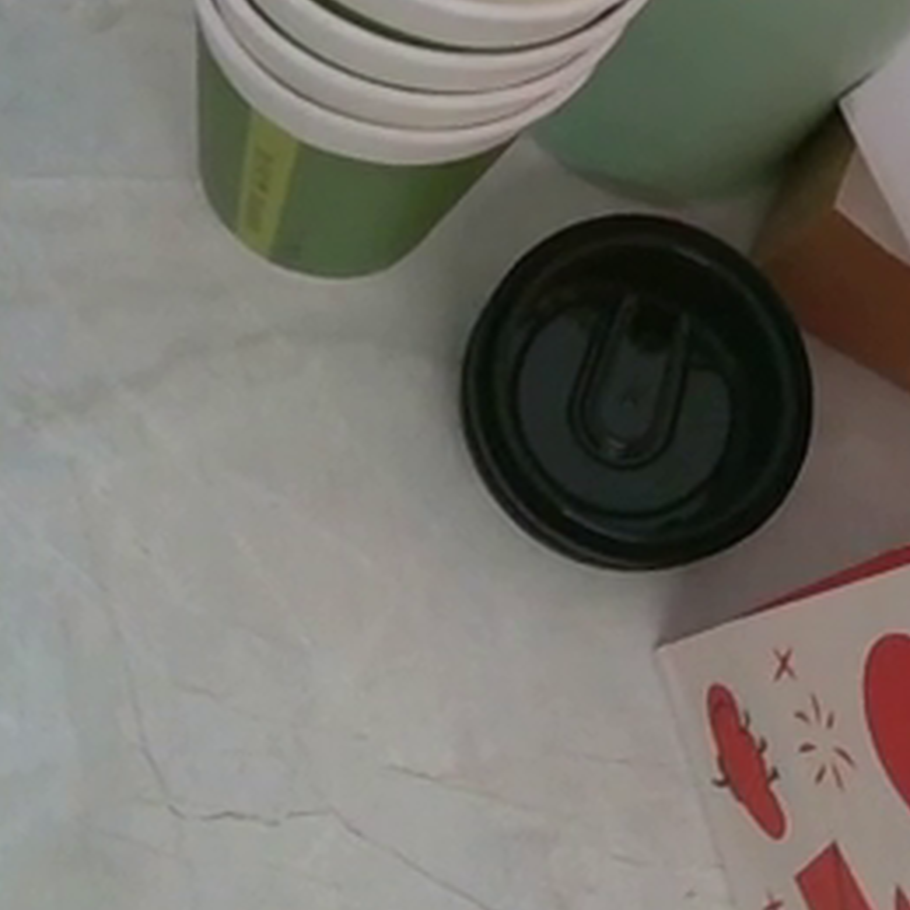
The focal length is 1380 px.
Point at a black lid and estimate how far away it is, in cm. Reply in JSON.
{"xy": [638, 379], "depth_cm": 36.4}
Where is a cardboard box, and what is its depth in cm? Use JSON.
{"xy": [831, 250], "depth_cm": 37.2}
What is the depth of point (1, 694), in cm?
30.3
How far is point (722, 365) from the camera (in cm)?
37.1
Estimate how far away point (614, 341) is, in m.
0.36
